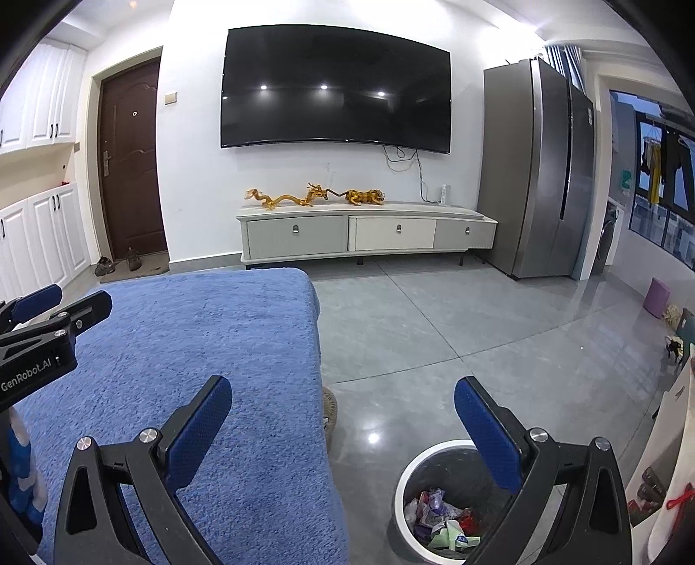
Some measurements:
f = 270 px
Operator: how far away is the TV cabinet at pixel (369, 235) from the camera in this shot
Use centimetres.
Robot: 161.2 centimetres.
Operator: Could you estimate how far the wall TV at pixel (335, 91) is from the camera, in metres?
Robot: 1.282 metres.
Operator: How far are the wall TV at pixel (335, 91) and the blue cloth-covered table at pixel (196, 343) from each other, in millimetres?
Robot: 1679 millimetres.
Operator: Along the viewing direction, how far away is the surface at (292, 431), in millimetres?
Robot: 226 millimetres.
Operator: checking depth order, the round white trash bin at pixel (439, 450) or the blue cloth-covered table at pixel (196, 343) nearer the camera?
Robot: The blue cloth-covered table.
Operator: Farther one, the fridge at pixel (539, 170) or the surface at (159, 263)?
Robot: The surface at (159, 263).
